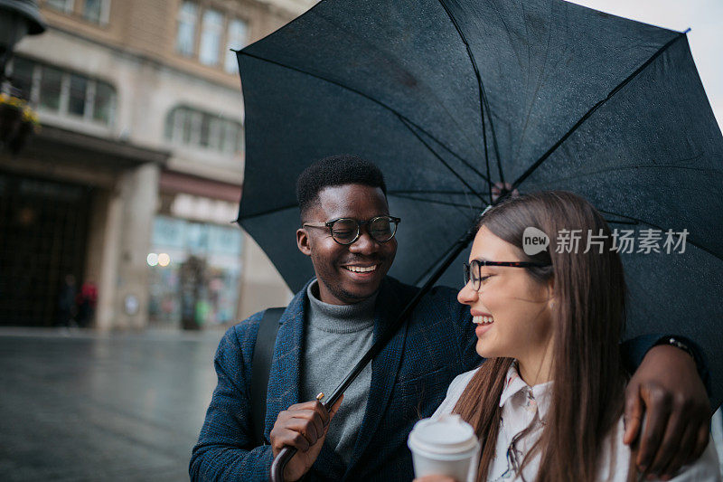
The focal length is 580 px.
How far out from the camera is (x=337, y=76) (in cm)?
232

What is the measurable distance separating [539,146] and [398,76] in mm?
587

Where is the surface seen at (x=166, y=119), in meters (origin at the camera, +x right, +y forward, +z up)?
(-6.35, 18.78, 3.95)

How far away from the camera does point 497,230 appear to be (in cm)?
147

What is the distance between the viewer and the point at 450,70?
6.66 ft

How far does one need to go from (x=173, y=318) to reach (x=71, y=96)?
7.55 metres

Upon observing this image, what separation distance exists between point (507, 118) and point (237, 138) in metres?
19.1

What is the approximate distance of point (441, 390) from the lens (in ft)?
6.32

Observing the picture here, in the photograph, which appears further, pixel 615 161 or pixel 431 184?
pixel 431 184

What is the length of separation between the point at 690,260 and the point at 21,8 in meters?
4.26

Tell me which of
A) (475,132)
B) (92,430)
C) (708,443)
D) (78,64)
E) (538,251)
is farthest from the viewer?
(78,64)

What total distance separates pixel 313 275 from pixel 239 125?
18.7 meters

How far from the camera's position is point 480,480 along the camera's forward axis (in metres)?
1.43

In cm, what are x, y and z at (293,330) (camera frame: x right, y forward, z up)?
(-24, 203, -32)

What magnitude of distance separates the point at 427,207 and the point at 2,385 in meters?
8.01

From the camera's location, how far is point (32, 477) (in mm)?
4582

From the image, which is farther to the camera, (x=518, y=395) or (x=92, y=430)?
(x=92, y=430)

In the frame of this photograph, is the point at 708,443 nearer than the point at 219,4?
Yes

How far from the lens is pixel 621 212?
2004mm

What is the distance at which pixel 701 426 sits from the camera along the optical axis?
1.16 m

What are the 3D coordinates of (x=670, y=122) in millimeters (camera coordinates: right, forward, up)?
(929, 1734, 356)

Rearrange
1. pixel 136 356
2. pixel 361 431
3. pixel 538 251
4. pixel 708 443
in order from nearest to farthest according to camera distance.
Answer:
pixel 708 443 < pixel 538 251 < pixel 361 431 < pixel 136 356

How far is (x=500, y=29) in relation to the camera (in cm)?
177
